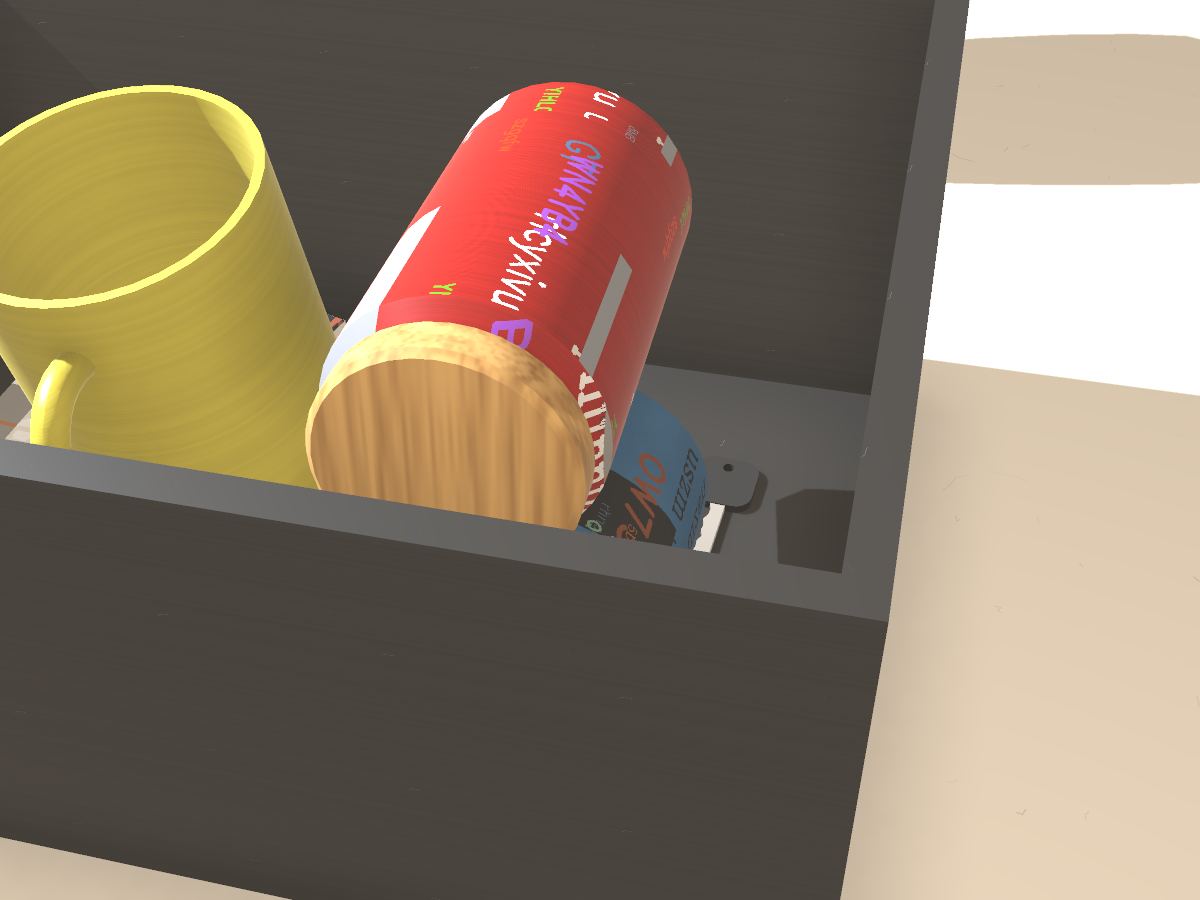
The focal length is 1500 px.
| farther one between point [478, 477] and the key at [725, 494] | the key at [725, 494] |
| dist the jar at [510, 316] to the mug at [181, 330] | 98 mm |
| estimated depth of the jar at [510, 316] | 356 mm |
